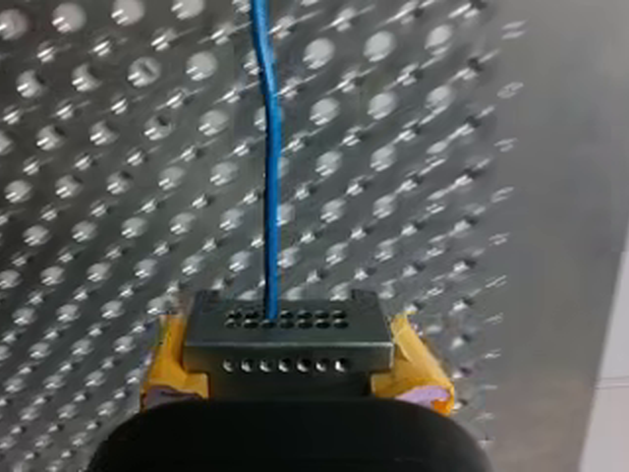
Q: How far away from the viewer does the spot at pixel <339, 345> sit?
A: 11.5 cm
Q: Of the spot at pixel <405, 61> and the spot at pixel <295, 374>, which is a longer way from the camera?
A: the spot at pixel <405, 61>
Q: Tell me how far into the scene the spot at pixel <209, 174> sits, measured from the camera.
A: 22.2 cm
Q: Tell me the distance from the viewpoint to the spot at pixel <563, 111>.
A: 21.3 cm
